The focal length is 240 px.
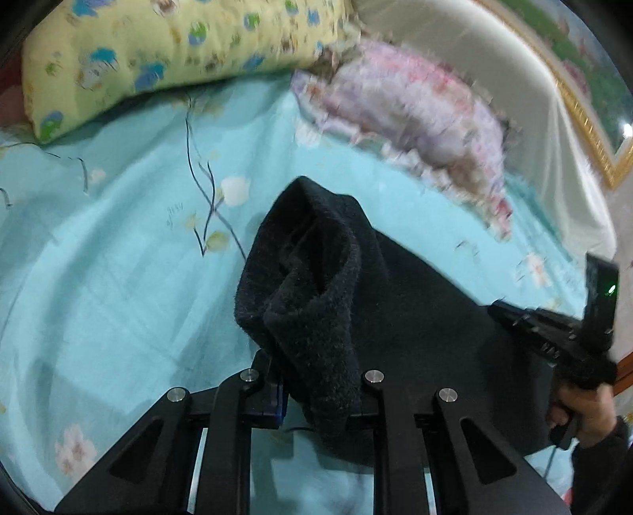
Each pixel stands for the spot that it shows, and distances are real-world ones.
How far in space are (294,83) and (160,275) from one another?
0.917ft

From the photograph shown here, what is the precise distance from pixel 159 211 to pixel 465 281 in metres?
0.295

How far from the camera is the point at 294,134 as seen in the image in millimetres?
228

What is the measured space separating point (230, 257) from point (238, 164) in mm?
88

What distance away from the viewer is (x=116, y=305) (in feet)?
0.328

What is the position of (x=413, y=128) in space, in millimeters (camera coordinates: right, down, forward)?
(149, -202, 292)

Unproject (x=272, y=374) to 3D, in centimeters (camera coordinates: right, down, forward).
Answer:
(-1.4, 3.9, 8.3)

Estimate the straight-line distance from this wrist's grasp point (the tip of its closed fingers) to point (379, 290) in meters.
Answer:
0.054

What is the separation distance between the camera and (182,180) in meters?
0.154

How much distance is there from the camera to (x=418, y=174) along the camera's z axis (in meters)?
0.304

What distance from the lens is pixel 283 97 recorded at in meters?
0.237

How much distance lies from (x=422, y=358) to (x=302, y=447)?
0.098m

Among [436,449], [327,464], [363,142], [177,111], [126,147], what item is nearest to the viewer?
[436,449]

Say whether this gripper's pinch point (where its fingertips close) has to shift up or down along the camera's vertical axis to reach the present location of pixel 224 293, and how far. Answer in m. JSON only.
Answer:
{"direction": "up", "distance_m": 0.020}

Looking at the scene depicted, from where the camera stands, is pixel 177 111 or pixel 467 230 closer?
pixel 177 111

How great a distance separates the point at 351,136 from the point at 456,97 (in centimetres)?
24.0

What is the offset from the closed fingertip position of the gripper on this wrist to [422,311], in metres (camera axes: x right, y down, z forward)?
(0.081, -0.003, 0.032)

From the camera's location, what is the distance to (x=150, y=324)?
10.6 centimetres

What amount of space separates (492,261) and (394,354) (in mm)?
265

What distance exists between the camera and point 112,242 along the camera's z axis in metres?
0.109

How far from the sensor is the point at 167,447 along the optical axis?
0.044m

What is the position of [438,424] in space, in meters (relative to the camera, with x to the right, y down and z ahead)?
(0.041, 0.051, 0.060)

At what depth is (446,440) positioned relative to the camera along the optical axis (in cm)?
5.0

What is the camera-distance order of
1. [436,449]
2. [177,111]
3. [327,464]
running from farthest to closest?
[177,111] → [327,464] → [436,449]

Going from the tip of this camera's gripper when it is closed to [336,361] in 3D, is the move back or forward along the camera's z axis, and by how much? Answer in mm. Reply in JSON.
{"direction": "back", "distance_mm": 56}

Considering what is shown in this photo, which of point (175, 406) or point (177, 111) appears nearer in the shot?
point (175, 406)

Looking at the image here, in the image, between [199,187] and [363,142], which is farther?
[363,142]
